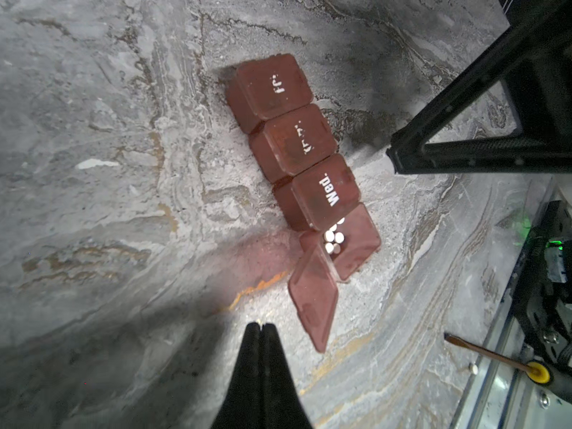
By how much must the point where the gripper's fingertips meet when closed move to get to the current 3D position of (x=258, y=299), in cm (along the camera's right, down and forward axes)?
(-0.4, -0.6, 2.7)

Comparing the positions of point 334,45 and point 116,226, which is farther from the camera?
point 334,45

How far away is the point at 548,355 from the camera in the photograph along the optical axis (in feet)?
0.807

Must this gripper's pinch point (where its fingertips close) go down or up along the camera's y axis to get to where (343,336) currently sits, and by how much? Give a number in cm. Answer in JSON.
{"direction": "down", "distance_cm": 2.0}

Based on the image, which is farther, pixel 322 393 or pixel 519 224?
pixel 519 224

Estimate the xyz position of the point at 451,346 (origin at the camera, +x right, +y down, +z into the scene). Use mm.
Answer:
(122, 91, 197)

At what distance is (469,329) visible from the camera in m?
0.213

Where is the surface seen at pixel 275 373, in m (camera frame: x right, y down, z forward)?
(-0.004, 0.044, 0.074)

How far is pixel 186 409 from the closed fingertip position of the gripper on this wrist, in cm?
4.4

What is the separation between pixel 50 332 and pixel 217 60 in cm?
13.9

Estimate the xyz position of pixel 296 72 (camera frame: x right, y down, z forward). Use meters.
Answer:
(0.005, -0.072, 0.128)

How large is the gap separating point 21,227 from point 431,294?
24.0 cm

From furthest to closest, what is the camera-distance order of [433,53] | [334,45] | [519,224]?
1. [519,224]
2. [433,53]
3. [334,45]

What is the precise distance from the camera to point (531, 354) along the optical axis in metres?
0.250

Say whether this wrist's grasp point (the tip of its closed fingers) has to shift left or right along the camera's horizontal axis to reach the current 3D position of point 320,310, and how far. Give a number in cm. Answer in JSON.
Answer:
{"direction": "right", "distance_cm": 2.3}

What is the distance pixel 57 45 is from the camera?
91 millimetres

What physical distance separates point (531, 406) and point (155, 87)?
36.0cm

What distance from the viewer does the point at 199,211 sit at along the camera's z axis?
0.372 feet

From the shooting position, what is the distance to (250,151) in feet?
0.433

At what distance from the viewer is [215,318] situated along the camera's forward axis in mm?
111

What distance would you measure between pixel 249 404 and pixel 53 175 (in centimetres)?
10.4

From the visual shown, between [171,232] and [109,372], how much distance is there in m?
0.054

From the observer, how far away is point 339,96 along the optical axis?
17.7cm

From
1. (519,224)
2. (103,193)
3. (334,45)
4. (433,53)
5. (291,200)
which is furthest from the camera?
(519,224)

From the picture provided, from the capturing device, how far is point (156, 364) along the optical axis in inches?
3.80

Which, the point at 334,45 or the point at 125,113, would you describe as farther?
the point at 334,45

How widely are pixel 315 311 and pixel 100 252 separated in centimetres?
8.7
